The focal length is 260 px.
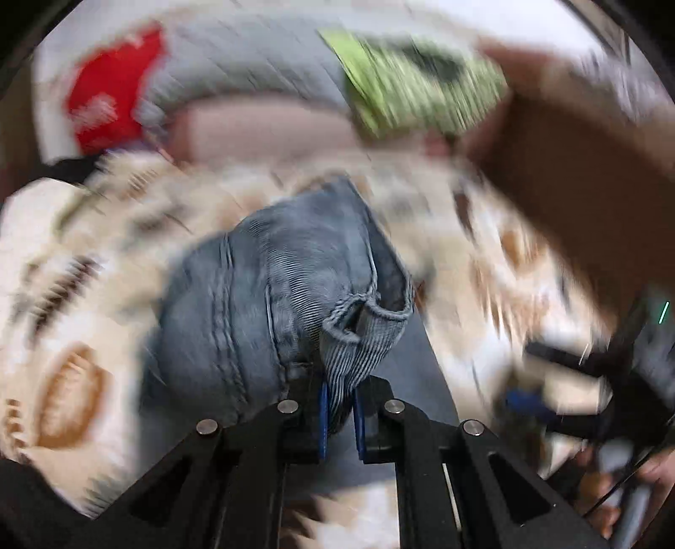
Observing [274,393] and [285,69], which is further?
[285,69]

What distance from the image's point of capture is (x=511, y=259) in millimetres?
357

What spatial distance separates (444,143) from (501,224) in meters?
0.317

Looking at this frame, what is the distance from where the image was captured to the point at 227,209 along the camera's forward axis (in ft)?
1.210

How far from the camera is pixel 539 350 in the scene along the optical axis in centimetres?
10.6

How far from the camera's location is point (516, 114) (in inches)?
19.71

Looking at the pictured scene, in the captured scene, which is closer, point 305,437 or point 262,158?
point 305,437

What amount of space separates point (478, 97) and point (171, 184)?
31.01 inches

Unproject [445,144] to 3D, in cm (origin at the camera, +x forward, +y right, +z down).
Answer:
(59.7, 30.5, -40.3)

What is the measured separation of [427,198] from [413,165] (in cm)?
19.7

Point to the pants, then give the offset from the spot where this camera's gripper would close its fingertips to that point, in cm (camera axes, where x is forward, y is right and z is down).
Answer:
(278, 295), offset (1.3, -3.2, -3.1)

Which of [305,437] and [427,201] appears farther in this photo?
[427,201]

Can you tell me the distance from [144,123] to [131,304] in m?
0.558

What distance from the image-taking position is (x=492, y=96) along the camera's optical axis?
46.8cm

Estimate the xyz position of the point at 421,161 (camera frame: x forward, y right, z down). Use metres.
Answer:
(0.620, 0.231, -0.347)

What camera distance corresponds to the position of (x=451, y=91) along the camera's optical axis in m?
0.451

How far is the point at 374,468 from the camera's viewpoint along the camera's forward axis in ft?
0.487

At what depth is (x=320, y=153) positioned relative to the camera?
0.578 meters
